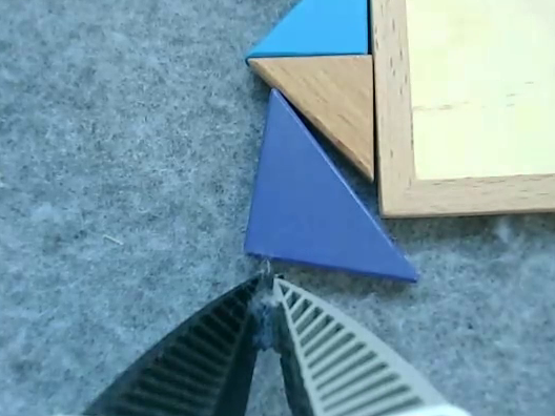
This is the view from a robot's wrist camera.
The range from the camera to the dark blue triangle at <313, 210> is 0.123 m.
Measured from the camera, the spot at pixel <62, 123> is 0.143 m away.
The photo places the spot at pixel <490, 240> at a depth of 0.125 m.
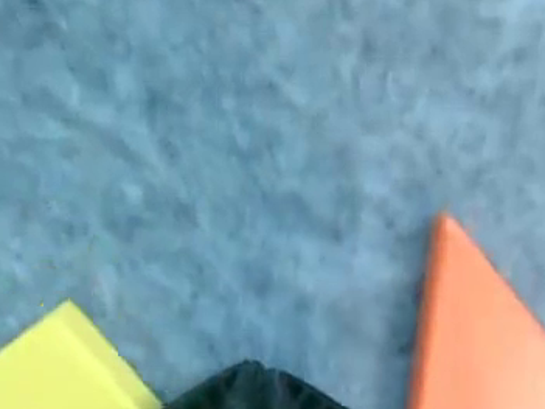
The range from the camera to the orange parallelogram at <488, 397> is 0.101 m.
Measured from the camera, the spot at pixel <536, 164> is 0.102 m away.
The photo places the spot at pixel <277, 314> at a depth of 0.110 m.
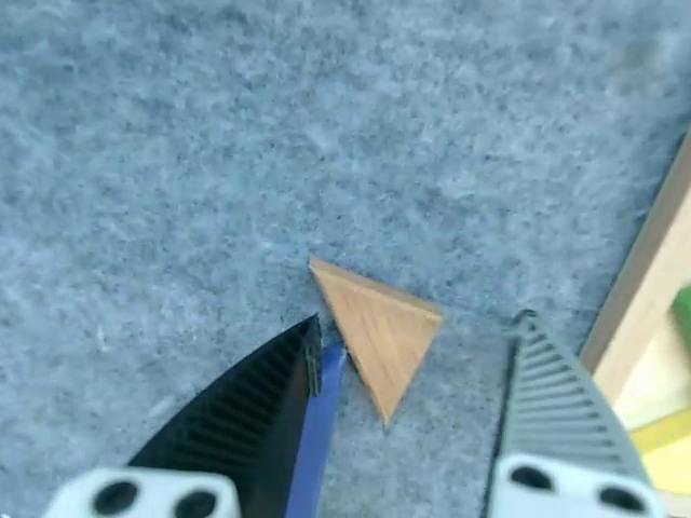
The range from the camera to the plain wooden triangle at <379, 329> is 0.113 m.
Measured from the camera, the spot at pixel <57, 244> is 0.116 m away.
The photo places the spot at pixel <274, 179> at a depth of 0.110 m.
